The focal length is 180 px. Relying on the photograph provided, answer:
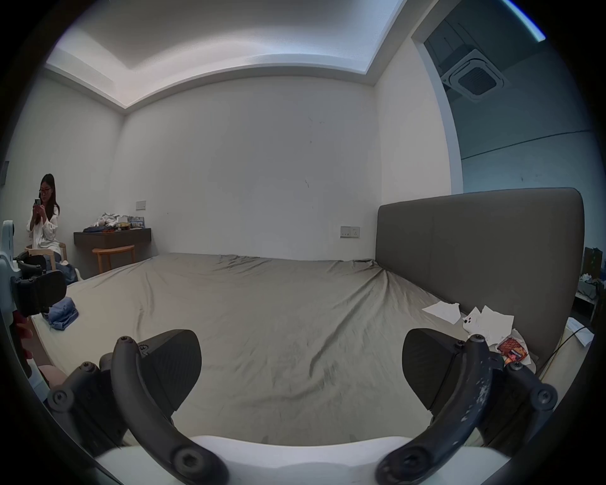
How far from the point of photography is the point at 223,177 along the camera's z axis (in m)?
1.419

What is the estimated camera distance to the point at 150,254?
4.803 feet

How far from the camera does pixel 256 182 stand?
144.1 cm

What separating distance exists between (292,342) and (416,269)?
2.699 ft

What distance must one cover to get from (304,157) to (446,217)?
1192 millimetres

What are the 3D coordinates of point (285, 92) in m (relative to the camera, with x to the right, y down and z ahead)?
(-0.169, -1.464, 1.336)

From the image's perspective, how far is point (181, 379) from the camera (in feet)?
0.170

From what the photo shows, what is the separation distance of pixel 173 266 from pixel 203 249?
1.507 feet

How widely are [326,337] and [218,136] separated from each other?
176.8 centimetres

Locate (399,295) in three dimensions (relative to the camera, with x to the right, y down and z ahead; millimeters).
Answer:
(468, 256, 769)

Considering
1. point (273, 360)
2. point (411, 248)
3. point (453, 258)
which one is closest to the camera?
point (273, 360)

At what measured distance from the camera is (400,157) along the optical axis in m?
1.142

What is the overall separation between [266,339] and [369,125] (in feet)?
6.061

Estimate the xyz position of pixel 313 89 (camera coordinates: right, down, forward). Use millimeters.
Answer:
(100, -1513, 1343)

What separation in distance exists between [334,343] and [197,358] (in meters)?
0.466

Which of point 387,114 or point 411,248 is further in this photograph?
point 387,114

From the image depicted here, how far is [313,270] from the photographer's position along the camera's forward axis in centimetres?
122.6

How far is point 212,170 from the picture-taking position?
140.3cm

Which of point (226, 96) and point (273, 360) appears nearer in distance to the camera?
point (273, 360)

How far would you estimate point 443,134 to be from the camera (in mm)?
659

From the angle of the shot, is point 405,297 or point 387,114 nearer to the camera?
point 405,297

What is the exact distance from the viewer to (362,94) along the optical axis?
1.363 metres

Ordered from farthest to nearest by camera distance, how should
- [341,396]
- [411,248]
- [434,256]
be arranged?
[411,248] > [434,256] > [341,396]
